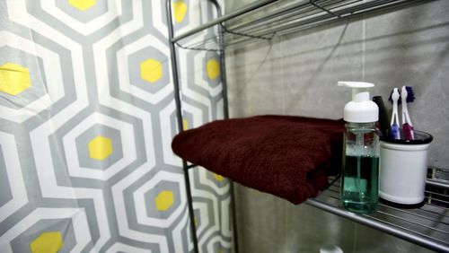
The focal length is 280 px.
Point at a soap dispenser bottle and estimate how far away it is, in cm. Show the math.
Pixel: (360, 151)
Endpoints: (360, 82), (360, 213)
Size in pixels = 213 - 82 = 131 px
True size ≈ 18.5 cm
Depth = focal length * true size / size in pixels = 280 * 18.5 / 131 = 39.5 cm
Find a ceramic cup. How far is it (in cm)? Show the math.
Pixel: (404, 169)
Endpoints: (397, 203), (415, 130)
Size in pixels = sqrt((415 - 397)^2 + (203 - 130)^2) = 75 px
True size ≈ 10.3 cm
Depth = focal length * true size / size in pixels = 280 * 10.3 / 75 = 38.5 cm
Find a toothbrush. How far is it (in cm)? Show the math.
Pixel: (405, 112)
Endpoints: (406, 86), (408, 140)
Size in pixels = sqrt((408 - 406)^2 + (140 - 86)^2) = 54 px
True size ≈ 8.5 cm
Depth = focal length * true size / size in pixels = 280 * 8.5 / 54 = 44.1 cm
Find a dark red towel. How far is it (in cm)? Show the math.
Pixel: (268, 152)
Endpoints: (171, 144), (340, 157)
Size in pixels = sqrt((340 - 171)^2 + (157 - 144)^2) = 169 px
True size ≈ 27.8 cm
Depth = focal length * true size / size in pixels = 280 * 27.8 / 169 = 46.1 cm
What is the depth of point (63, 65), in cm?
59.0
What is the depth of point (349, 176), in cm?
39.6
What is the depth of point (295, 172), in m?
0.388
